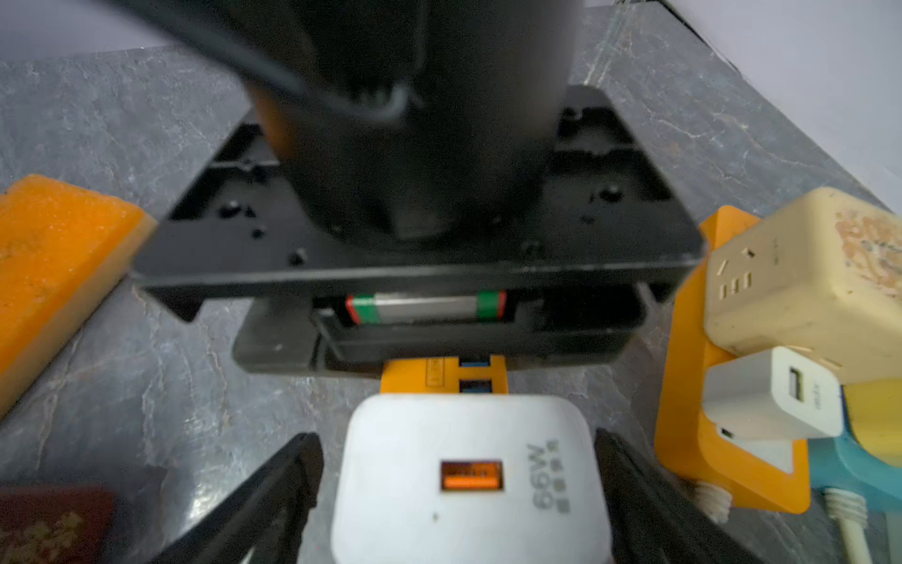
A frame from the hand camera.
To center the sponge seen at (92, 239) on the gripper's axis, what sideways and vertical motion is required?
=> 0.194 meters left, then 0.029 meters up
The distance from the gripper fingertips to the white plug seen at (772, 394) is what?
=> 0.123 meters
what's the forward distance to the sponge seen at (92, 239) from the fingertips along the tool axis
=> 0.095 meters
